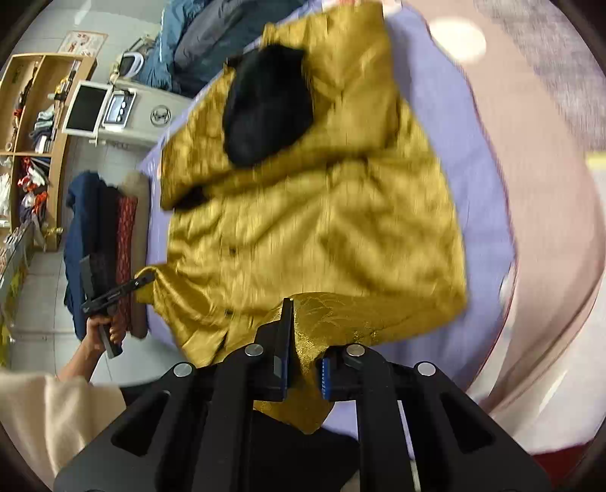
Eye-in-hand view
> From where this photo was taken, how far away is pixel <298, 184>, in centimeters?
25 cm
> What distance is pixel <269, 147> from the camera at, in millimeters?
233 mm
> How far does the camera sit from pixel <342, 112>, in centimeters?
20 cm
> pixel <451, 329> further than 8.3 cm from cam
yes
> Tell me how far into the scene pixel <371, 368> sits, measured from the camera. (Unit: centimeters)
7 cm
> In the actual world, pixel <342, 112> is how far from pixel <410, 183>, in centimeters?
9 cm
